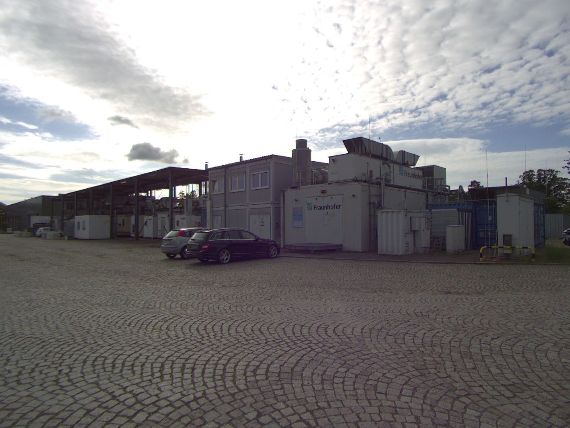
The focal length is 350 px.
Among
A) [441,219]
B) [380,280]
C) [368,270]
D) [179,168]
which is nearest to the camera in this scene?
[380,280]

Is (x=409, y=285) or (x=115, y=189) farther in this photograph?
(x=115, y=189)

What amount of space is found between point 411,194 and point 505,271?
1127cm

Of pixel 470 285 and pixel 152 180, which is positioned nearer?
pixel 470 285

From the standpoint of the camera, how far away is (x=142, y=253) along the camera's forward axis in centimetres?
1972

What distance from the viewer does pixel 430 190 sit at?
2445cm

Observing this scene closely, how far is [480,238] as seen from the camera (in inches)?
764

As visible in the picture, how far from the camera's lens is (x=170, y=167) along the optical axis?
3345 cm

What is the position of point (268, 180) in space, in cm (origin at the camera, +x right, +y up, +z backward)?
(-105, 205, -2258)

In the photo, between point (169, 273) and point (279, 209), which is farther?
point (279, 209)

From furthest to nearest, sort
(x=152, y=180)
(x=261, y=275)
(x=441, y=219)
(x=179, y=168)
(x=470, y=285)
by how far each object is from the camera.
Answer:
(x=152, y=180), (x=179, y=168), (x=441, y=219), (x=261, y=275), (x=470, y=285)

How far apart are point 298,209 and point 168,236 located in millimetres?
7609

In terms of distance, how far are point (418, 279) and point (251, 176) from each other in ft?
51.7

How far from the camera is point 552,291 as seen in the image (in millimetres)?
8244

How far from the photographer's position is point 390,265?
1289 cm

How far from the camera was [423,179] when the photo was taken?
25.3 meters

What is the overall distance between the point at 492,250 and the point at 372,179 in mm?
6506

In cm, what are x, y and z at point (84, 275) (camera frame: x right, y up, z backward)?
(-626, -185, -1100)

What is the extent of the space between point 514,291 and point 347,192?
10713mm

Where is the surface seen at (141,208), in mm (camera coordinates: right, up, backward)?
(-18104, 674, -44500)

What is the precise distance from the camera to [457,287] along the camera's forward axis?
29.5 ft

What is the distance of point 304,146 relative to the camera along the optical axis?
21535 mm

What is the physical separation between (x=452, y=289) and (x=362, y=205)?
31.8ft
